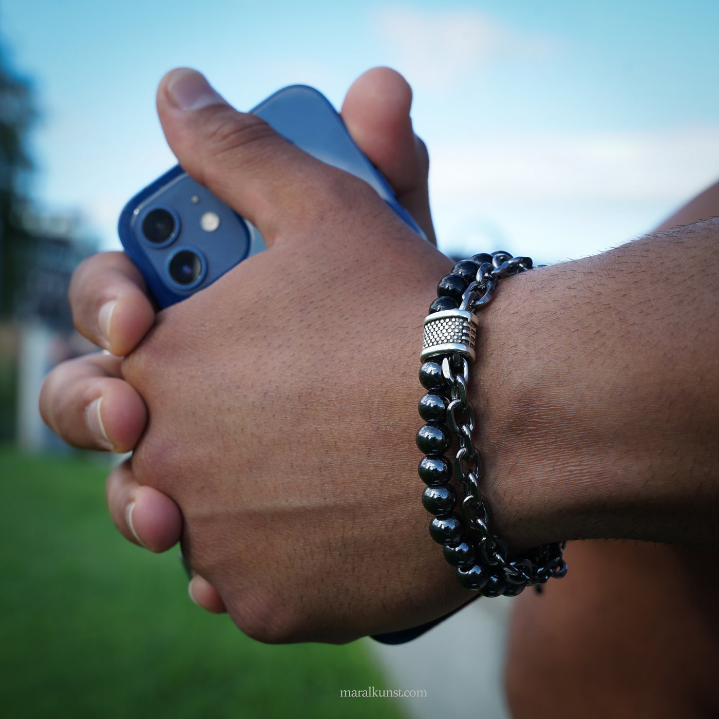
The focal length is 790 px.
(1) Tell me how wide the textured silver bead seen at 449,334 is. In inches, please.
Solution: About 0.5 in
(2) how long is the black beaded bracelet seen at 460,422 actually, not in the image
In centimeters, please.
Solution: About 7.5 cm
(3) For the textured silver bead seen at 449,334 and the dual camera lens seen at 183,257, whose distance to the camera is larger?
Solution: The dual camera lens
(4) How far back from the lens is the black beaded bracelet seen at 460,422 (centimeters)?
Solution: About 18.0 cm
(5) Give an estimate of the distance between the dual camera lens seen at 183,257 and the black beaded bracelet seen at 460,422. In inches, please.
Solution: About 5.0 in
